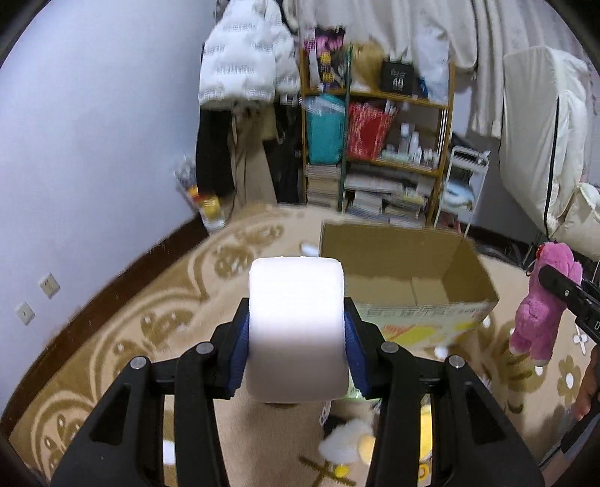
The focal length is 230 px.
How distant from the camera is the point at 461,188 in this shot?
2.897 ft

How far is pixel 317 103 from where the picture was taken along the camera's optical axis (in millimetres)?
882

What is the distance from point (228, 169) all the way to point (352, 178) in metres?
0.611

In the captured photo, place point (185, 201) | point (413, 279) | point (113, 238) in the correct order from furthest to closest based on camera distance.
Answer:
point (185, 201) → point (113, 238) → point (413, 279)

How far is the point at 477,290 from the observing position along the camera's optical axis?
25.7 cm

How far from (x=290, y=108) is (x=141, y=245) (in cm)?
105.8

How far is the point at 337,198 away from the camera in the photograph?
111.4 centimetres

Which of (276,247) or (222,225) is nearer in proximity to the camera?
(276,247)

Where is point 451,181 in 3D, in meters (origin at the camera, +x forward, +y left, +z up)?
(0.921, -0.760, 0.313)

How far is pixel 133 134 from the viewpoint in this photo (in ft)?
2.540

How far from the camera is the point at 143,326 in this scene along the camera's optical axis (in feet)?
1.039

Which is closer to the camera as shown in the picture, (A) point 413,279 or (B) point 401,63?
(A) point 413,279

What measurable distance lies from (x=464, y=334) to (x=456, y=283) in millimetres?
100

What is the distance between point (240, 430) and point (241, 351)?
216 mm

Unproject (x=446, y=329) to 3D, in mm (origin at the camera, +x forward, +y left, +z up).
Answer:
(235, -191, -108)

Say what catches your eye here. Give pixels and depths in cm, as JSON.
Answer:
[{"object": "cardboard box", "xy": [409, 274], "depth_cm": 36.9}]

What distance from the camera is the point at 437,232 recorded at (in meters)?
0.312

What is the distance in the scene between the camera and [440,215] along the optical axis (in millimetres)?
1153
